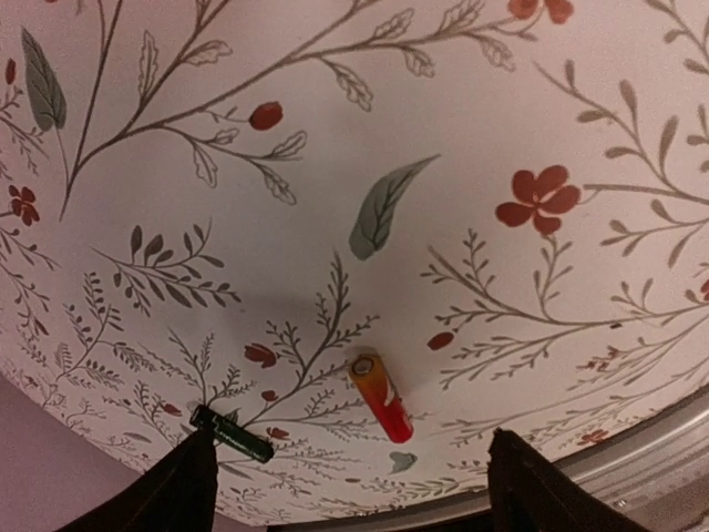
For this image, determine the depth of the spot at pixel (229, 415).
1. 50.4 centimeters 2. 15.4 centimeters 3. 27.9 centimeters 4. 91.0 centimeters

2.

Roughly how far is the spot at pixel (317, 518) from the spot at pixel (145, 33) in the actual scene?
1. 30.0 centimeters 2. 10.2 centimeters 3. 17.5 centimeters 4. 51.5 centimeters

1.

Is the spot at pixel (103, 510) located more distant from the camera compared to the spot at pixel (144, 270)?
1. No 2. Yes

1.

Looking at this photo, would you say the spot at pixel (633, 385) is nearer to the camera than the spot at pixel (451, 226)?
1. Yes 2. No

2.

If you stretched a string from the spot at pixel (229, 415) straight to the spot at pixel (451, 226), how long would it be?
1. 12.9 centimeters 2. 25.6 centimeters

1.

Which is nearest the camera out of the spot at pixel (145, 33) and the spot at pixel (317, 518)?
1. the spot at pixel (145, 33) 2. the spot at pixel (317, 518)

1.

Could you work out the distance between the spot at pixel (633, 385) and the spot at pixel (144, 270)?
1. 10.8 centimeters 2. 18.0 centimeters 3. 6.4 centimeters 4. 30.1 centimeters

2.

